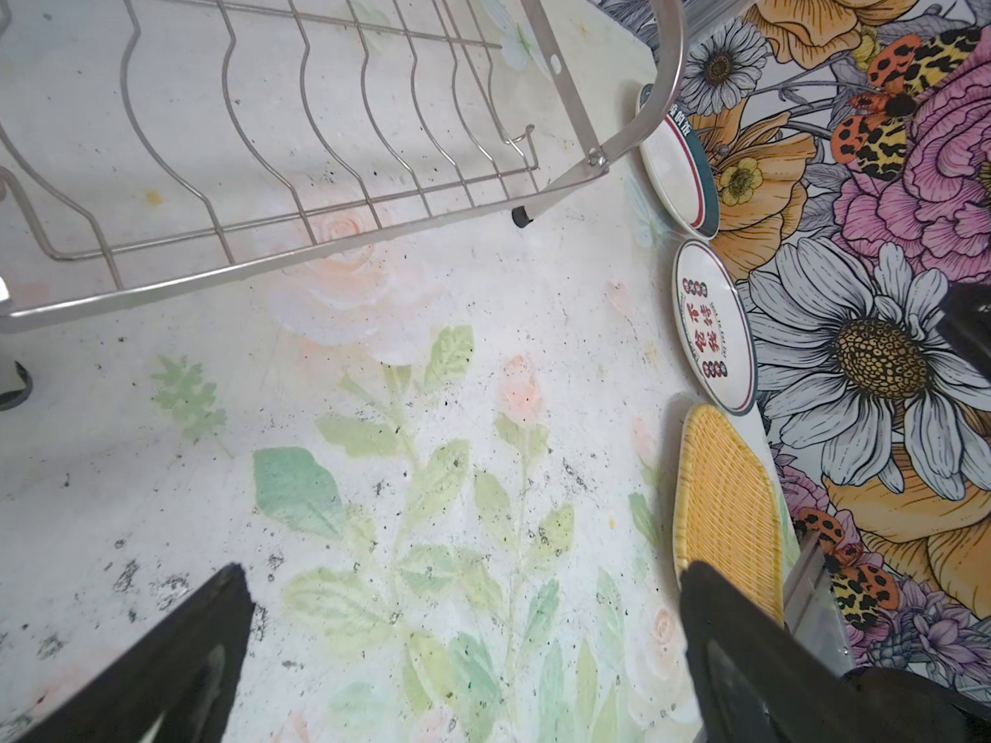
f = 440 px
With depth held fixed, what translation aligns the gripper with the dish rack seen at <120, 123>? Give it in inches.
left: 5.9 and up: 3.2
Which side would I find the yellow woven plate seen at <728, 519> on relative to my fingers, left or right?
right
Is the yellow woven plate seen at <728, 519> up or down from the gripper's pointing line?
down
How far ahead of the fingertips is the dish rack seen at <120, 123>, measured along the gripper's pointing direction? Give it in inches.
5.8
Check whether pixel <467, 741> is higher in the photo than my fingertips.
no
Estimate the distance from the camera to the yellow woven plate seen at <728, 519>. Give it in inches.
17.1
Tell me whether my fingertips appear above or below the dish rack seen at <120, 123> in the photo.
below
